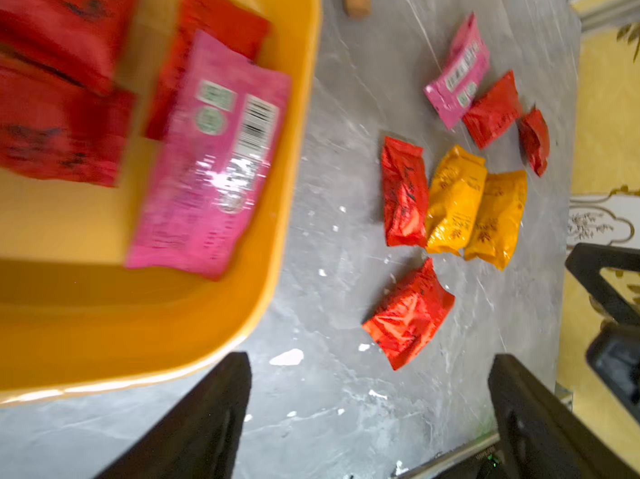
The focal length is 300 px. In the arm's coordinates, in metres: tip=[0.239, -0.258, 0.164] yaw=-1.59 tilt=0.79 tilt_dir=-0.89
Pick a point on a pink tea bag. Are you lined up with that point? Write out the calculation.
Pink tea bag: pixel (228, 113)
Going straight down, the gripper lands at: (261, 296)
Offset right in the image ≈ -0.015 m
Offset up in the image ≈ 0.097 m
Image right, in the arm's axes = (cos(yaw), sin(yaw)) = (cos(-1.59), sin(-1.59)) = (-0.019, -1.000)
Image up, in the arm's axes = (-sin(yaw), cos(yaw)) = (1.000, -0.019)
Move = offset right × image right + offset up × image up = -0.015 × (-0.019, -1.000) + 0.097 × (1.000, -0.019) = (0.097, 0.013) m
Target = tip + move = (0.239, -0.258) + (0.097, 0.013) = (0.336, -0.245) m
Length of the move = √(0.097² + 0.013²) = 0.098 m
Lined up (within 0.02 m)? 0.098 ≥ 0.02, so no
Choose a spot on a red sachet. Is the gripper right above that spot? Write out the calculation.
Red sachet: pixel (406, 321)
Going straight down, the gripper lands at: (261, 296)
Offset right in the image ≈ 0.154 m
Offset up in the image ≈ -0.059 m
Image right, in the arm's axes = (cos(yaw), sin(yaw)) = (cos(-1.59), sin(-1.59)) = (-0.019, -1.000)
Image up, in the arm's axes = (-sin(yaw), cos(yaw)) = (1.000, -0.019)
Move = offset right × image right + offset up × image up = 0.154 × (-0.019, -1.000) + (-0.059) × (1.000, -0.019) = (-0.062, -0.153) m
Target = tip + move = (0.239, -0.258) + (-0.062, -0.153) = (0.177, -0.411) m
Length of the move = √((-0.062)² + (-0.153)²) = 0.165 m
Lined up (within 0.02 m)? 0.165 ≥ 0.02, so no
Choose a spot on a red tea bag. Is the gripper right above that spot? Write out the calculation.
Red tea bag: pixel (497, 109)
Going straight down, the gripper lands at: (261, 296)
Offset right in the image ≈ 0.304 m
Offset up in the image ≈ 0.158 m
Image right, in the arm's axes = (cos(yaw), sin(yaw)) = (cos(-1.59), sin(-1.59)) = (-0.019, -1.000)
Image up, in the arm's axes = (-sin(yaw), cos(yaw)) = (1.000, -0.019)
Move = offset right × image right + offset up × image up = 0.304 × (-0.019, -1.000) + 0.158 × (1.000, -0.019) = (0.152, -0.307) m
Target = tip + move = (0.239, -0.258) + (0.152, -0.307) = (0.391, -0.565) m
Length of the move = √(0.152² + (-0.307)²) = 0.343 m
Lined up (within 0.02 m)? 0.343 ≥ 0.02, so no
